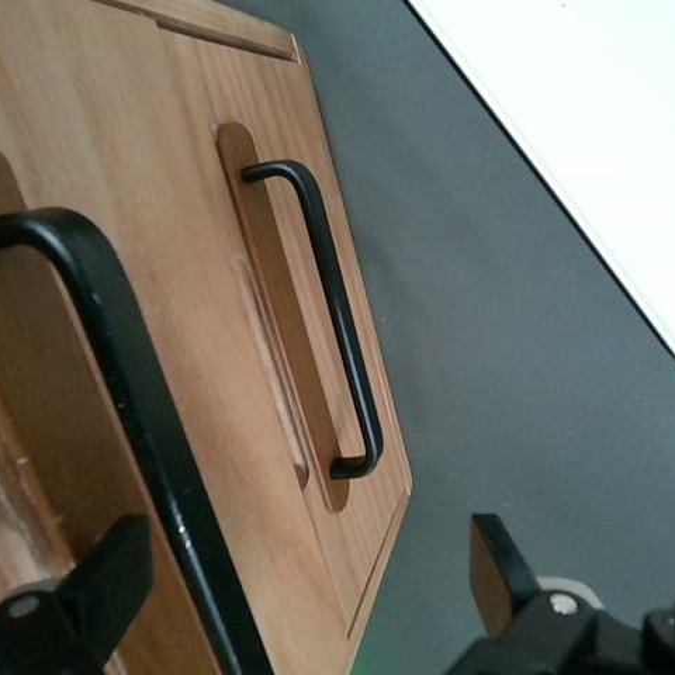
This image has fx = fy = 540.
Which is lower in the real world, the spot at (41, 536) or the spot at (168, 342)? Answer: The spot at (168, 342).
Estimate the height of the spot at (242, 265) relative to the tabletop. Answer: 15.5 centimetres.
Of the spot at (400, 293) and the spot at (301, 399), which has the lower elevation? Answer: The spot at (400, 293).
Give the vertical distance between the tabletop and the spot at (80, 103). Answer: 22.3 centimetres.
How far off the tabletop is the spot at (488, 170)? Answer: 0.0 centimetres.
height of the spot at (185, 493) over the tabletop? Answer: 27.6 centimetres.
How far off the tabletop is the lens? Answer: 36.8 centimetres.
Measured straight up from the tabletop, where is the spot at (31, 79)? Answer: 23.9 centimetres.
